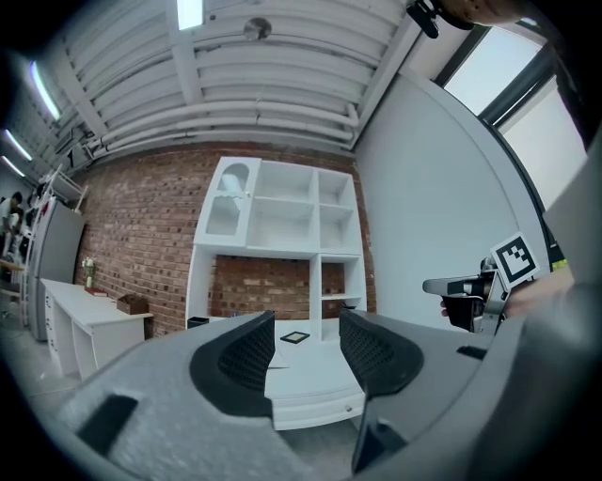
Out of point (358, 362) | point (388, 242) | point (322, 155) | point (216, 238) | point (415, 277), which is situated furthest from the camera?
point (322, 155)

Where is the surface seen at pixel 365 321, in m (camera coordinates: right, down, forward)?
(0.034, 0.046, 0.071)

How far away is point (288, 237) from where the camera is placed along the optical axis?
3.369 feet

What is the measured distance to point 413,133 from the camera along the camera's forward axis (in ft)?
2.419

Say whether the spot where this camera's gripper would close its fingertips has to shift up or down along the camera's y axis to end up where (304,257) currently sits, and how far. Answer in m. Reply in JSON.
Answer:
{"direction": "down", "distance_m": 0.060}

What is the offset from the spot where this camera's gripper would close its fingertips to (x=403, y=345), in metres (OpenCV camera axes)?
(0.032, -0.011, -0.067)

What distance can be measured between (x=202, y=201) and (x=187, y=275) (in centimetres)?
62.0

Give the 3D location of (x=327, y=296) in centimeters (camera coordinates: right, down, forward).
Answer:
(12.6, 30.8, 75.1)

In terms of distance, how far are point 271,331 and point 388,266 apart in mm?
1145

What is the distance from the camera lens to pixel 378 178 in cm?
115.8

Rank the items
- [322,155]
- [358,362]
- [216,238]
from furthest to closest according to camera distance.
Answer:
[322,155] > [216,238] > [358,362]

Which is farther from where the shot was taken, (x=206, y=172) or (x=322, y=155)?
(x=322, y=155)

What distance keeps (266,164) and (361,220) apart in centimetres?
95.0

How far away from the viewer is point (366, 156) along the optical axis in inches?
52.13

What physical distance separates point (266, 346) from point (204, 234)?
79.2 cm

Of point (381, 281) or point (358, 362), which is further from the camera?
point (381, 281)

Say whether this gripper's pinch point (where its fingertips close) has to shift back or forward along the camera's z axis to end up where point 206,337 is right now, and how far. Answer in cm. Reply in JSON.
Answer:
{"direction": "back", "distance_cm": 6.1}

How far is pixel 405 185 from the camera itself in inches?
34.24

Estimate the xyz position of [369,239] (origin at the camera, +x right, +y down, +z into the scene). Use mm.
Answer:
(588, -16, 1239)

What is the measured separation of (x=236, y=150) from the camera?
4.143 ft

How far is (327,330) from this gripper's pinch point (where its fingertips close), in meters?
0.916

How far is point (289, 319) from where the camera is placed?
915 millimetres

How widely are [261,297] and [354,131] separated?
1.761 m

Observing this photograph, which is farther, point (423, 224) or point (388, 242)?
point (388, 242)

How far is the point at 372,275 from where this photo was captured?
3.734ft

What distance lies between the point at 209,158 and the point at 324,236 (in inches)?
54.80

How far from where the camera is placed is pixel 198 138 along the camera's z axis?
3.937 ft
